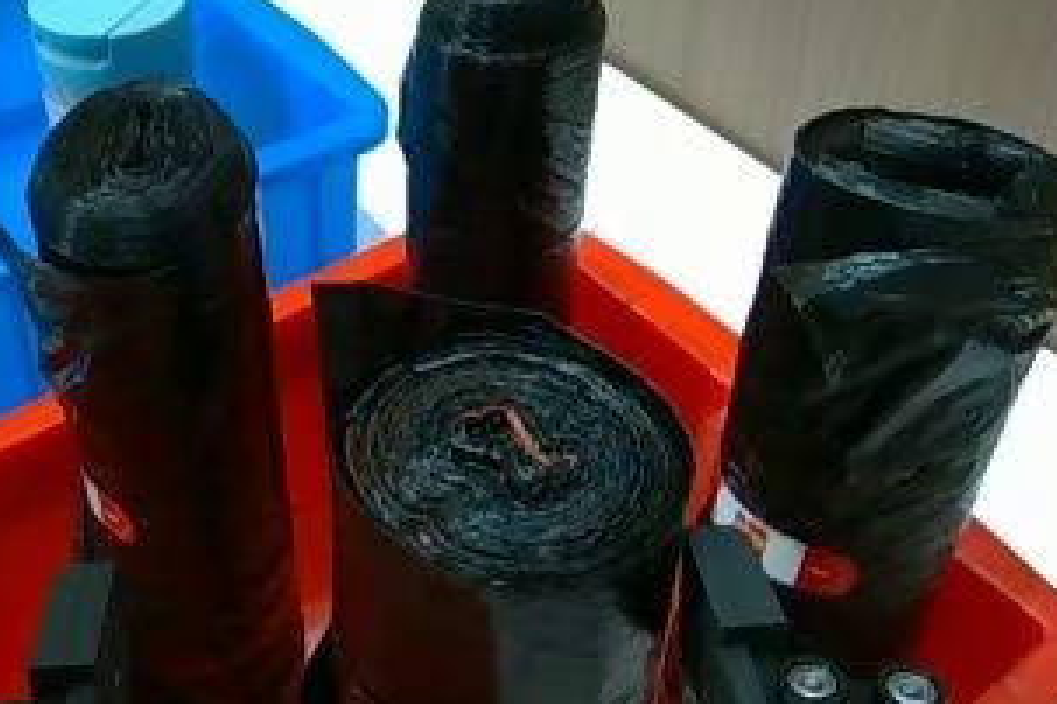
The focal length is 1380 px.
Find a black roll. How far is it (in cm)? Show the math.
Location: (502, 68)
Endpoints: (403, 109), (591, 133)
Apparent size = sqrt((591 - 403)**2 + (133 - 109)**2) = 190 px
Physical size ~ 3.9 cm
Distance from the camera = focal length * physical size / apparent size = 1380 * 3.9 / 190 = 28.3 cm
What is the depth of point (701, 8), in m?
0.505
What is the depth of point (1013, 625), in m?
0.267
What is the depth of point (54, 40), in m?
0.415
